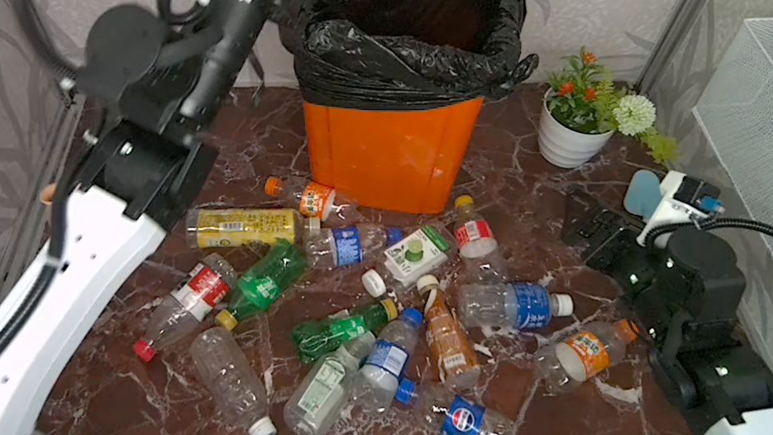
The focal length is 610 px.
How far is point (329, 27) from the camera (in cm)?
74.3
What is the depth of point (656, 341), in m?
0.599
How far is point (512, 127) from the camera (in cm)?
117.2
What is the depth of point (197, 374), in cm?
84.0
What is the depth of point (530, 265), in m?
0.985
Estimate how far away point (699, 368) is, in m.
0.542
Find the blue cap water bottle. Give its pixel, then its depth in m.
(376, 381), 0.817 m
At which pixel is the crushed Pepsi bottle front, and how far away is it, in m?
(474, 427), 0.771 m
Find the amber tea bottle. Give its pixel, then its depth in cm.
(453, 354), 82.5 cm
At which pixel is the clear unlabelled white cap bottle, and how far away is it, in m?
(228, 374), 0.816 m
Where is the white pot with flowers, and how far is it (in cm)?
(583, 107), 100.5 cm
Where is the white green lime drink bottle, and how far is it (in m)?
(424, 249), 0.956 m
